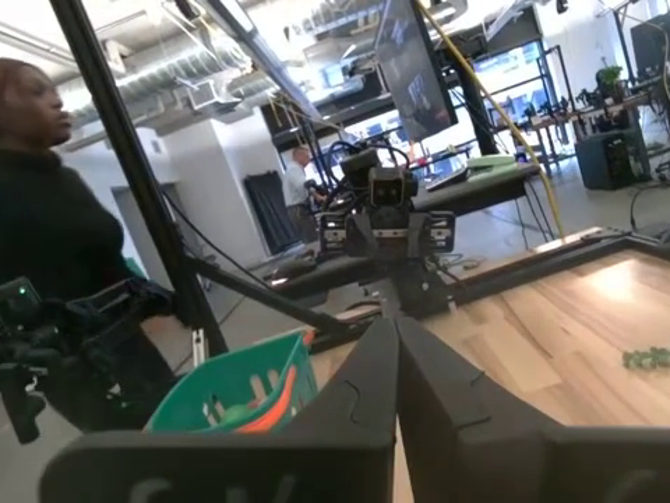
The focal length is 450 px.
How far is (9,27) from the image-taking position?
3455mm

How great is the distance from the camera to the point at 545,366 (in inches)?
19.34

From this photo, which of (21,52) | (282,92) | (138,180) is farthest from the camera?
(282,92)

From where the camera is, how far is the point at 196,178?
17.418 ft

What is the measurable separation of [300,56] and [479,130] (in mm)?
4129

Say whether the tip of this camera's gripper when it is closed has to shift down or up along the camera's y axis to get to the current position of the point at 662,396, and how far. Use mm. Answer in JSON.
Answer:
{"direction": "down", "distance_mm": 108}

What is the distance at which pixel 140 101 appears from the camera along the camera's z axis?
4.63 metres

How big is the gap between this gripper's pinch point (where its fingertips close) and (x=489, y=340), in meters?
0.54

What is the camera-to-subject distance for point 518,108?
4.72 m

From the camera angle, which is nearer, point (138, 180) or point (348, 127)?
point (138, 180)

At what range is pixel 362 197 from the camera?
0.65 m

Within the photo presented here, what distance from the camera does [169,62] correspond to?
4217 mm

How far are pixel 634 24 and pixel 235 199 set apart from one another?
13.843ft

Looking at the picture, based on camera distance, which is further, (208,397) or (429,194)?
(429,194)

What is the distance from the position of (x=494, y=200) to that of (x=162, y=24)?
394.5cm

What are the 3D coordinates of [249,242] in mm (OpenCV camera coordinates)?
(-1004, -107, 5400)

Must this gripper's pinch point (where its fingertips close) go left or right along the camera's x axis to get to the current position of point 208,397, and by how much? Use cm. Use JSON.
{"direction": "left", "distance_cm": 18.2}

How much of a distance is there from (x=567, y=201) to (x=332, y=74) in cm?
288.7

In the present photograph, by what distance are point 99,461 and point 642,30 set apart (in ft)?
15.52

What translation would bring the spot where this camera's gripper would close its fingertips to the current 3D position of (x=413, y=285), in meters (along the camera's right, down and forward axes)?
(0.120, 0.039, 0.659)

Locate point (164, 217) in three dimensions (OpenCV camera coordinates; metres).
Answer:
(-0.282, -0.057, 0.762)

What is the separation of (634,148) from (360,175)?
13.982 ft

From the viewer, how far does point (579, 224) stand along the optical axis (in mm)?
3608

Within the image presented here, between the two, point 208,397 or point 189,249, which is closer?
point 208,397

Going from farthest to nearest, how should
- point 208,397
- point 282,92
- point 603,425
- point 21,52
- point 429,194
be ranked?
point 282,92, point 21,52, point 429,194, point 208,397, point 603,425

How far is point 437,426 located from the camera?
0.07 metres

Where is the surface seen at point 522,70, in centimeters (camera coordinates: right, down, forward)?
(197.0, -189.3, 462.9)
